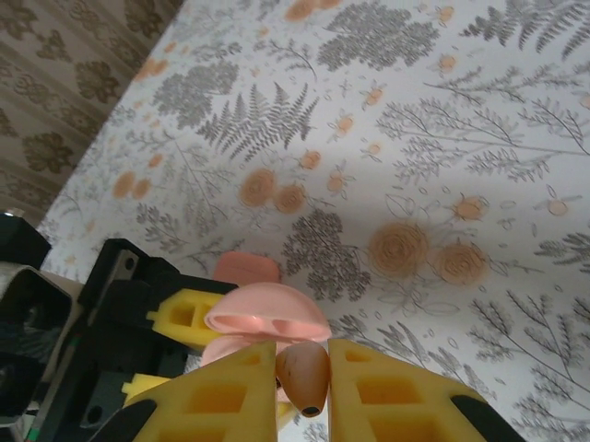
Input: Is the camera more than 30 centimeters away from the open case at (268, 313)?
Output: No
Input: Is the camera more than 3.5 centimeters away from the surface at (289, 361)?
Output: Yes
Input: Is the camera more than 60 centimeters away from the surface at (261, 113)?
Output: No
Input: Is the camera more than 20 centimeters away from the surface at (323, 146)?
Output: Yes
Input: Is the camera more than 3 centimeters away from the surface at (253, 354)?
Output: Yes
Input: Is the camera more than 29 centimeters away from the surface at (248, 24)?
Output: Yes
